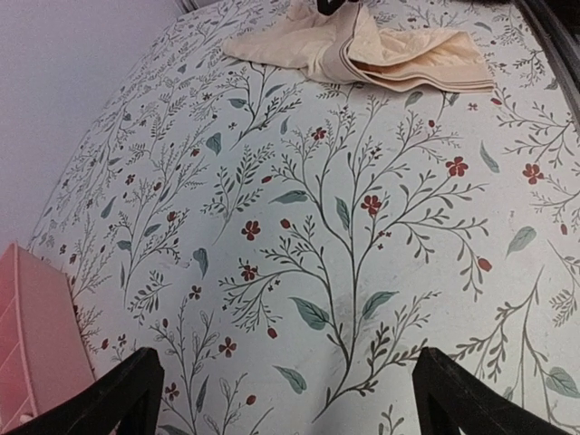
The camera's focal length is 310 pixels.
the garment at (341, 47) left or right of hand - Right
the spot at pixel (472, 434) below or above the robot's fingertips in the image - Below
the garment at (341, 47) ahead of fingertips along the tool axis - 0.249 metres
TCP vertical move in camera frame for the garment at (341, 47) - Up
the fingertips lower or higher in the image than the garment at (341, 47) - Lower
